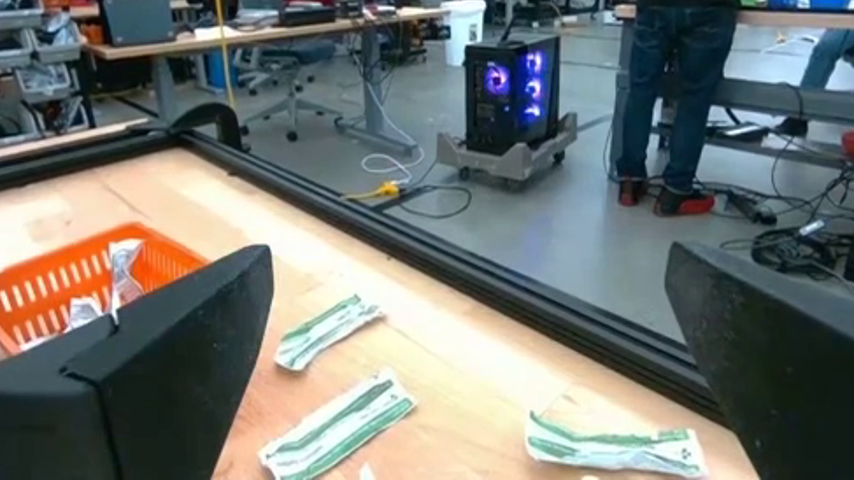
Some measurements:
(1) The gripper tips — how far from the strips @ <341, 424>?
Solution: 229 millimetres.
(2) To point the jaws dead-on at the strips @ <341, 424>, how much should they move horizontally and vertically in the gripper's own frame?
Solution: 48 millimetres left / 178 millimetres down.
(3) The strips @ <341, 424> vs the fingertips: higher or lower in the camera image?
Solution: Lower.
